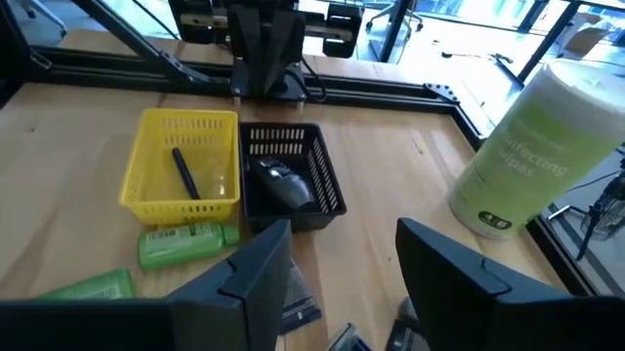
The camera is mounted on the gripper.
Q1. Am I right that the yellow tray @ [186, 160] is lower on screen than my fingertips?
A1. no

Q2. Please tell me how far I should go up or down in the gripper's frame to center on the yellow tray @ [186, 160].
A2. down 7.3 cm

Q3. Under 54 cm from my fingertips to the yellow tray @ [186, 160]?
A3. yes

